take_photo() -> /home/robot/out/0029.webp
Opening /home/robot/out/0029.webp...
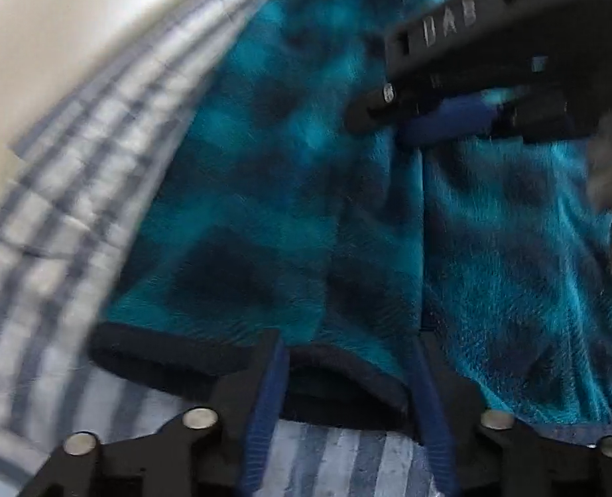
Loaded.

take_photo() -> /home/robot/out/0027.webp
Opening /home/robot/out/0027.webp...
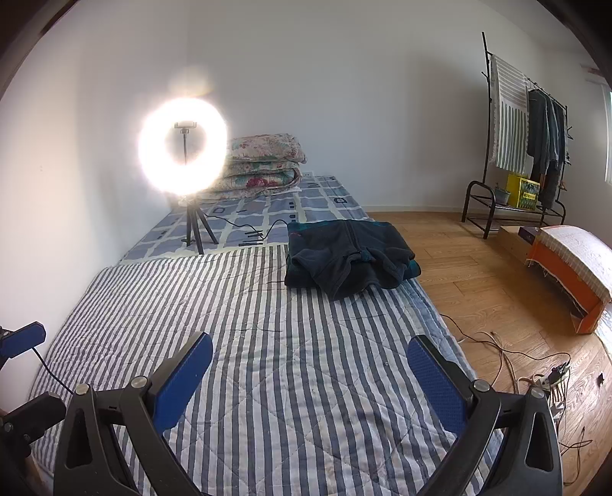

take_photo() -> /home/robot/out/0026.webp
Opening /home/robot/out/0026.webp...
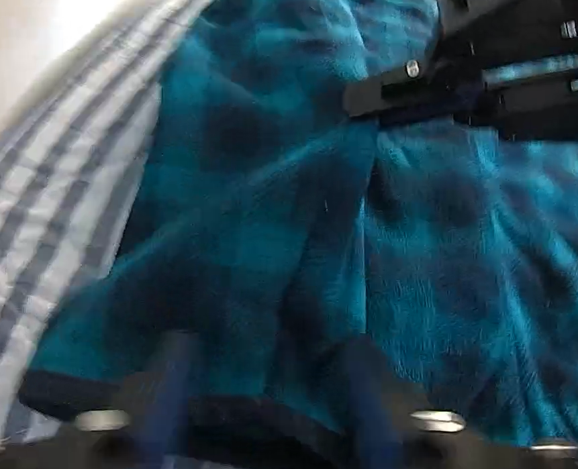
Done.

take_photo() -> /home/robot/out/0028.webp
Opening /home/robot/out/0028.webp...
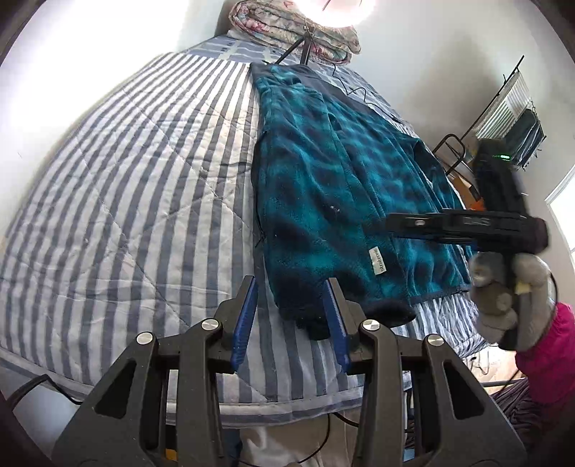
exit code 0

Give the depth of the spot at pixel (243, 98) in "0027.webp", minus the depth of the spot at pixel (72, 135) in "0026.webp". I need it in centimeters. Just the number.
110.0
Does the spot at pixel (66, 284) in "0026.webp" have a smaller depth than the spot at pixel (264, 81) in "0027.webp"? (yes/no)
yes
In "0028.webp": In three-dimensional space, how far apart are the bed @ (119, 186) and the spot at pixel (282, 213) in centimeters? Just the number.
17.7
